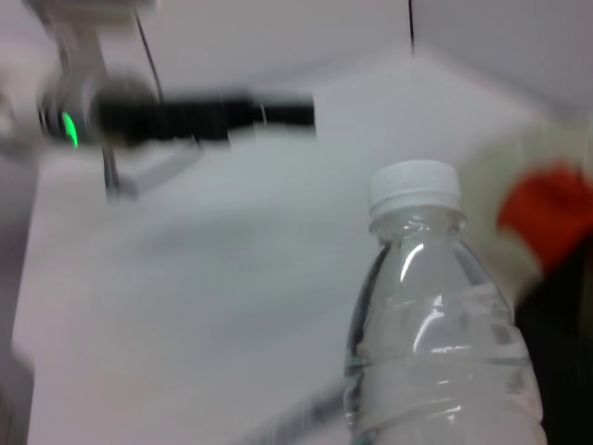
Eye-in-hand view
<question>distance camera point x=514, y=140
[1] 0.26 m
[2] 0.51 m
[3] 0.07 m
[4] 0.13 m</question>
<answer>2</answer>
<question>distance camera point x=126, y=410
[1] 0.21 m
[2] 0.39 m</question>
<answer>2</answer>
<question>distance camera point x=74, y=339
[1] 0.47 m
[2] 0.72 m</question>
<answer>1</answer>
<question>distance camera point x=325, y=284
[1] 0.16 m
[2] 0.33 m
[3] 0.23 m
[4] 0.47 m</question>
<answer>4</answer>
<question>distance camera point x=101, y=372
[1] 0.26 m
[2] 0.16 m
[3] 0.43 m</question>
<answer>3</answer>
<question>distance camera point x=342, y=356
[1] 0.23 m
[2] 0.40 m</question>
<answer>2</answer>
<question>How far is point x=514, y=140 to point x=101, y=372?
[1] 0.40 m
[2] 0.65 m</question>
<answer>1</answer>
